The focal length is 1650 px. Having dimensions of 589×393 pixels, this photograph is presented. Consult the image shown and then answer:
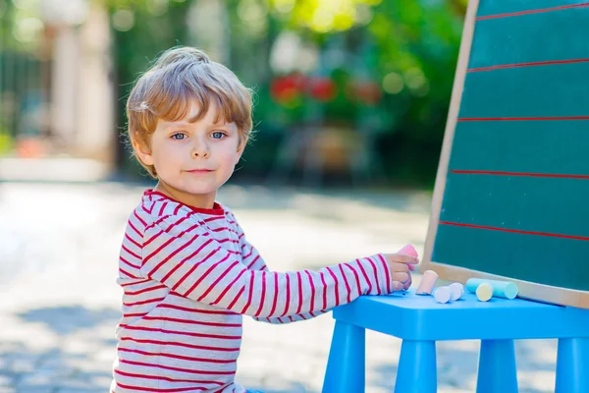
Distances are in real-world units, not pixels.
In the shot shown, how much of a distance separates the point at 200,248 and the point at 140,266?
177 millimetres

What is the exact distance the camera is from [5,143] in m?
46.8

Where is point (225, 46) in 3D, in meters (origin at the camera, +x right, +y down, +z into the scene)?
(-1.36, -2.93, 32.30)

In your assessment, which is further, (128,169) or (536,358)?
(128,169)

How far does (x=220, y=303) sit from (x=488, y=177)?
1045 millimetres

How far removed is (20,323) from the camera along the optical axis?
9.02 m

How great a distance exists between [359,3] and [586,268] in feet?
78.2

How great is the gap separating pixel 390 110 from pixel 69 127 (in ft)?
69.1

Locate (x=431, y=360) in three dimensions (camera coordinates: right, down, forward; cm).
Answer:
(29, 35, 355)

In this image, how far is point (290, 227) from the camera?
17591mm

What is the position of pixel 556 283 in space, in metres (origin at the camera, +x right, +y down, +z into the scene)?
(0.64, 0.21, 4.05)

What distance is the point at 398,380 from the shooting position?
3.58 m

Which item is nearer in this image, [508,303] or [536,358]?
[508,303]

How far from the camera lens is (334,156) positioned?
3032 centimetres

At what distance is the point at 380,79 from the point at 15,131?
25.2m

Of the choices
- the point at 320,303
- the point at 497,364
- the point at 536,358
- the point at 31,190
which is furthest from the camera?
the point at 31,190

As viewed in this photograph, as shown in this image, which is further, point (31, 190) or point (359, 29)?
point (359, 29)

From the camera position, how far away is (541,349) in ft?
27.4

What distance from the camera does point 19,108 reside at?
173ft

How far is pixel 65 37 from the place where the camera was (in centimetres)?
4981

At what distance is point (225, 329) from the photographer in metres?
3.98

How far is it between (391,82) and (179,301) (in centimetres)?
2663

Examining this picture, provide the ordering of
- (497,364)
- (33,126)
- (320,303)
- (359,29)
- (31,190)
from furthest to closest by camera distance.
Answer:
(33,126)
(359,29)
(31,190)
(497,364)
(320,303)
